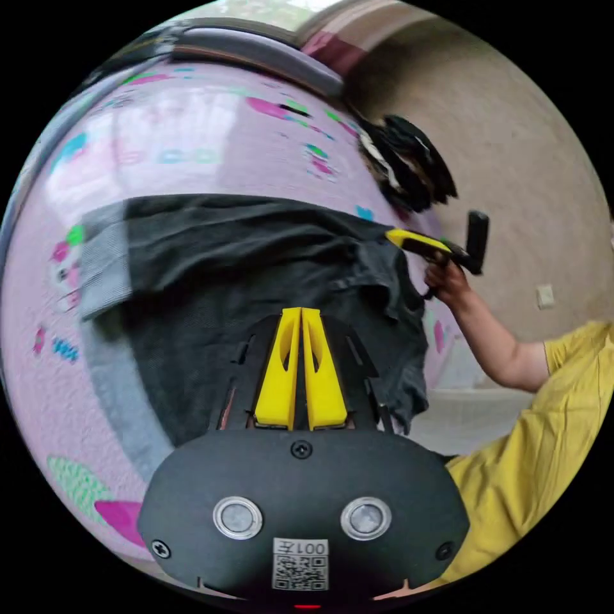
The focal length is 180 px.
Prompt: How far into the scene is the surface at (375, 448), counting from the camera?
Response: The distance between the lens and the surface at (375, 448) is 1.8in.

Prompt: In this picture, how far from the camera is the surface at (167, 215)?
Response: The range from the camera to the surface at (167, 215) is 5.5in.

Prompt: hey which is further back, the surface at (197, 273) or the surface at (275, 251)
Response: Between the surface at (197, 273) and the surface at (275, 251), the one lying at greater depth is the surface at (275, 251).

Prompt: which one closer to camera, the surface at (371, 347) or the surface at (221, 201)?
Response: Of the two, the surface at (371, 347) and the surface at (221, 201), the one nearest the camera is the surface at (221, 201).

